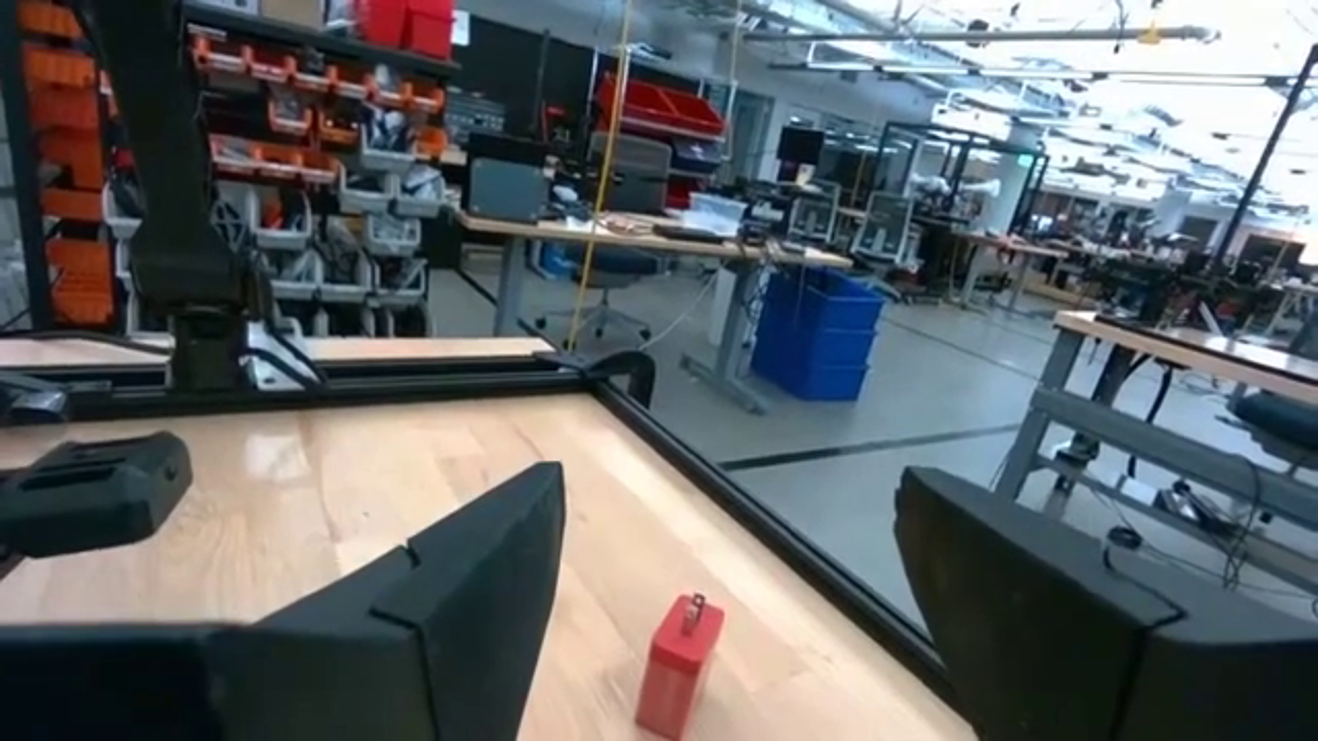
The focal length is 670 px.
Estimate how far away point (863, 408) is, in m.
3.579
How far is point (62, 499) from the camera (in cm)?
18.1
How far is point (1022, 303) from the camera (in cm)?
552.7
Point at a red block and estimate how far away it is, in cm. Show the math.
Pixel: (688, 630)
Edge pixels: (649, 656), (706, 674)
Size in the image = sqrt((706 - 649)**2 + (674 - 656)**2) = 60 px
True size ~ 3.0 cm
Distance = focal length * true size / size in the image = 670 * 3.0 / 60 = 33.5 cm
